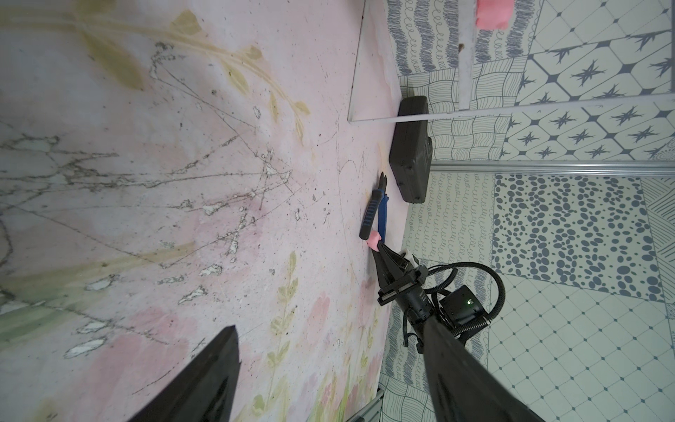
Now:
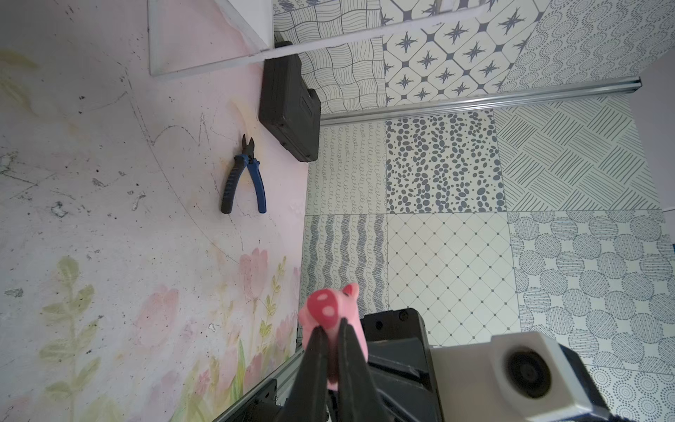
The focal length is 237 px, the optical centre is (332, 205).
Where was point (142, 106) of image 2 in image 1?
[340, 143]
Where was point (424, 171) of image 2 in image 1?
[542, 233]
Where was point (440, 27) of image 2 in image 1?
[589, 90]
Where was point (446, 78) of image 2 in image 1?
[581, 139]
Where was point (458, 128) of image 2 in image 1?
[589, 192]
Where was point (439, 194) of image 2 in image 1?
[561, 263]
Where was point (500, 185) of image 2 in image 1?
[653, 267]
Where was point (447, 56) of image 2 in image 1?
[590, 118]
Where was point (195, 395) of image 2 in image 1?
[320, 405]
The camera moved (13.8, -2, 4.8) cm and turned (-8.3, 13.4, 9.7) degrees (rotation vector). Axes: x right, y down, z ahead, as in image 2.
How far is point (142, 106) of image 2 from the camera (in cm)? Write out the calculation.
Same point in image 1: (340, 143)
Lens distortion: small
Without the rotation = (340, 143) rotated by (8.3, -13.4, -9.7) degrees = (268, 107)
Shift in x = 268 - 142 = 126 px
Pixels from centre = 268 - 332 = -64 px
Depth = (focal length * move right - pixels from centre * move ahead) / shift = (237 * 13.8 - (-64) * 4.8) / 126 = (3270.6 - (-307.2)) / 126 = 3577.8 / 126 = 28.4 cm
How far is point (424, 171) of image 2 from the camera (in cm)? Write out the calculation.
Same point in image 1: (542, 233)
Lens distortion: small
Without the rotation = (542, 233) rotated by (8.3, -13.4, -9.7) degrees = (458, 171)
Shift in x = 458 - 424 = 34 px
Pixels from centre = 458 - 332 = 126 px
Depth = (focal length * move right - pixels from centre * move ahead) / shift = (237 * 13.8 - 126 * 4.8) / 34 = (3270.6 - 604.8) / 34 = 2665.8 / 34 = 78.4 cm
